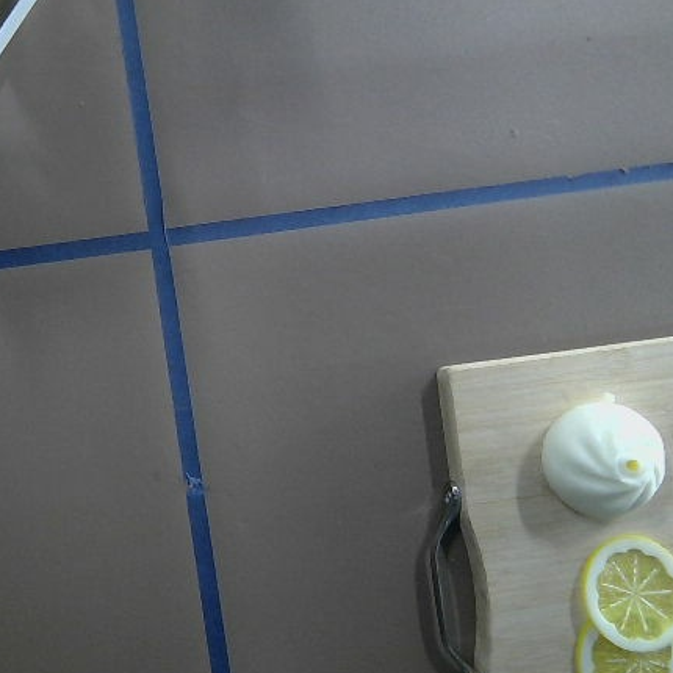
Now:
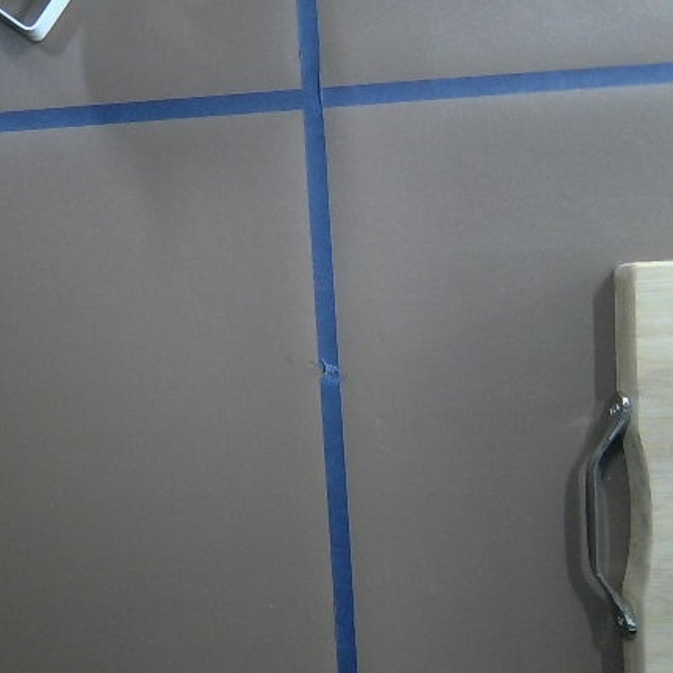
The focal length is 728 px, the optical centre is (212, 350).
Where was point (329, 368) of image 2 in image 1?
[193, 481]
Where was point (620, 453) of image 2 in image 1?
[459, 535]
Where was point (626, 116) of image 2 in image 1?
[433, 237]
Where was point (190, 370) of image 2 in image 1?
[64, 494]
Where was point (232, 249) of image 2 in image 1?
[96, 379]
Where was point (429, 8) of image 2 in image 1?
[255, 154]
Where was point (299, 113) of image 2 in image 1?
[148, 252]
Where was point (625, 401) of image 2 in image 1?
[455, 490]
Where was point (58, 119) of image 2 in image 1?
out of view
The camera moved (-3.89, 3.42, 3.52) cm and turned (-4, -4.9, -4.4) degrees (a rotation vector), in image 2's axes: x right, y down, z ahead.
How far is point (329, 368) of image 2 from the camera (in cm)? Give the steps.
In image 1: (193, 481)
Lens distortion: small
Without the rotation = (193, 481) rotated by (4, 4.9, 4.4) degrees = (247, 430)
Disparity in x = 247 - 329 = -82 px
Pixels from centre = 247 - 212 = 35 px
Depth = (focal length * move right - pixels from centre * move ahead) / disparity = (728 * (-3.89) - 35 * 3.52) / (-82) = (-2831.92 - 123.2) / (-82) = -2955.12 / (-82) = 36.0 cm
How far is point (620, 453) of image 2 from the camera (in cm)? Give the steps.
In image 1: (459, 535)
Lens distortion: small
Without the rotation = (459, 535) rotated by (4, 4.9, 4.4) degrees = (512, 508)
Disparity in x = 512 - 620 = -108 px
Pixels from centre = 512 - 212 = 300 px
Depth = (focal length * move right - pixels from centre * move ahead) / disparity = (728 * (-3.89) - 300 * 3.52) / (-108) = (-2831.92 - 1056) / (-108) = -3887.92 / (-108) = 36.0 cm
